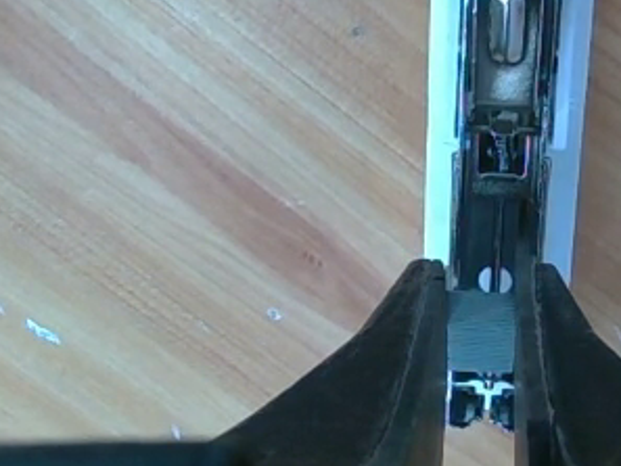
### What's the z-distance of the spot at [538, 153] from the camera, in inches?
5.8in.

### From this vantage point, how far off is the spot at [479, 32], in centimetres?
13.6cm.

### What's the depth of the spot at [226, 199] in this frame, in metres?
0.195m.

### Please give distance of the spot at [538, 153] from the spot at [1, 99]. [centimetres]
11.4cm.

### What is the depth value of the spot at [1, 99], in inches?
7.8in.

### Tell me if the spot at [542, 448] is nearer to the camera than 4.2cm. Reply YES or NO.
NO.

